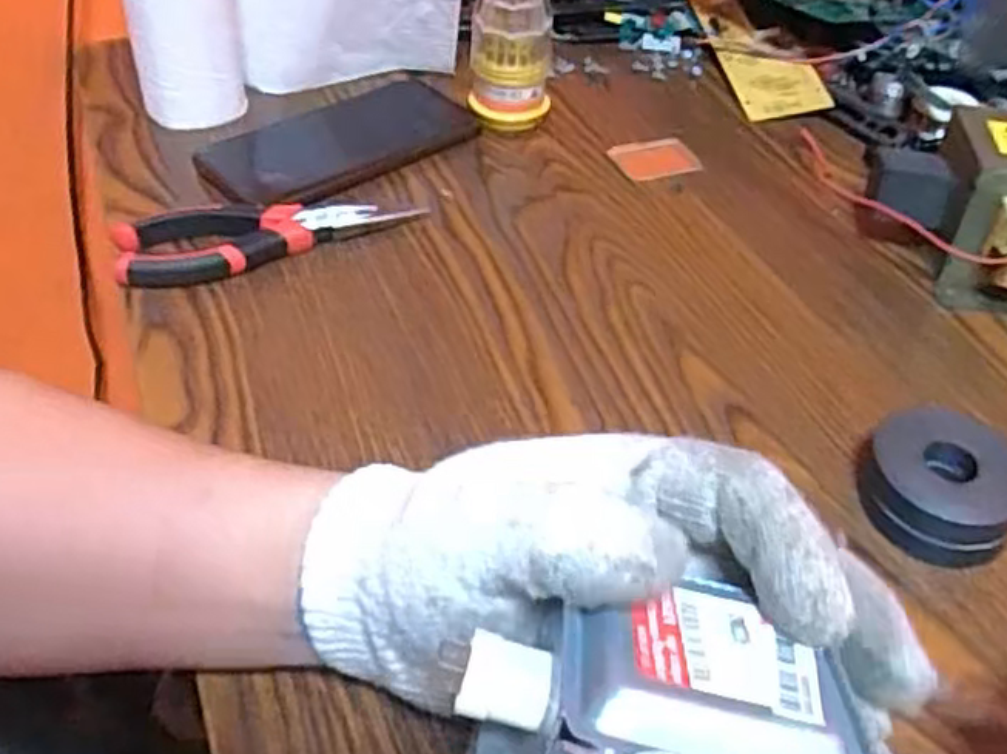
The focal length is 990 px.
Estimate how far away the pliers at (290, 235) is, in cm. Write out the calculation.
Edge pixels: (115, 268), (427, 210)
Real size across the line of sight ~ 17.0 cm
Apparent size = sqrt((427 - 115)**2 + (268 - 210)**2) = 317 px
Distance = focal length * real size / apparent size = 990 * 17.0 / 317 = 53.1 cm
